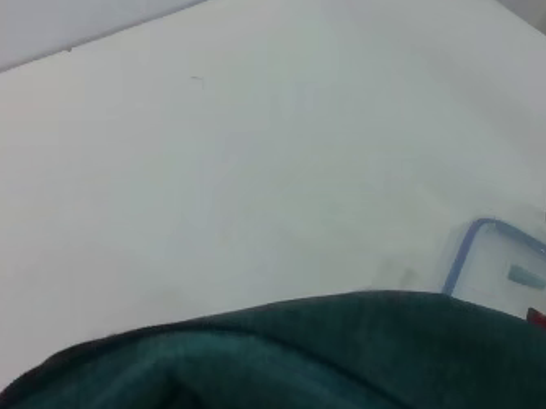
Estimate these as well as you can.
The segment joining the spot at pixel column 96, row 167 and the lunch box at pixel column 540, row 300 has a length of 9.4 inches.
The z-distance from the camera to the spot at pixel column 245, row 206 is 18.6 inches.
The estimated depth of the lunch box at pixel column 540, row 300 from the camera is 20.3 inches.
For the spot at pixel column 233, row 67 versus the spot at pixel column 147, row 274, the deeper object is the spot at pixel column 233, row 67.
